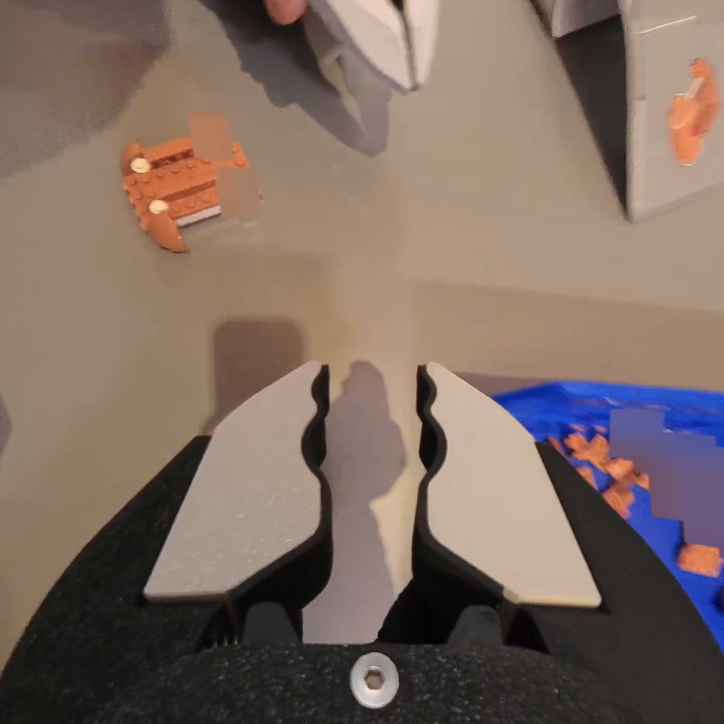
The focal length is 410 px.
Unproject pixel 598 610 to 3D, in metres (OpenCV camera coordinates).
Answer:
(0.036, 0.038, 0.058)

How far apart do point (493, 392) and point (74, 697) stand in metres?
0.23

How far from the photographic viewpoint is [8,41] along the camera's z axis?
9.82 inches

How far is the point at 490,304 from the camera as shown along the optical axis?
25.2 cm

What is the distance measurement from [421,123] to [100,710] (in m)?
0.30

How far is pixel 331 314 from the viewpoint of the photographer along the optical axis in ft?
0.79

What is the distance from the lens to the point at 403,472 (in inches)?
9.07

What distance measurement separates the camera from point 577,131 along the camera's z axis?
27.6 centimetres

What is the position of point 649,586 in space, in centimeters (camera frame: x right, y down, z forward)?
(4.6, 3.6, 6.1)

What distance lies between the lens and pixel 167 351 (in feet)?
0.75

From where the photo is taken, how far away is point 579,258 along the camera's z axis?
0.861ft

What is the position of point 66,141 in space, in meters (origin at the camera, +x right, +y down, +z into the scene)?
(-0.161, -0.118, 0.243)

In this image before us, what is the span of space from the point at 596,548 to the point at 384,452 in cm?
16.8

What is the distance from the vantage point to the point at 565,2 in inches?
10.60

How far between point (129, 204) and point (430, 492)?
9.52 inches

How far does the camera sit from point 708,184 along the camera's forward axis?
275 millimetres
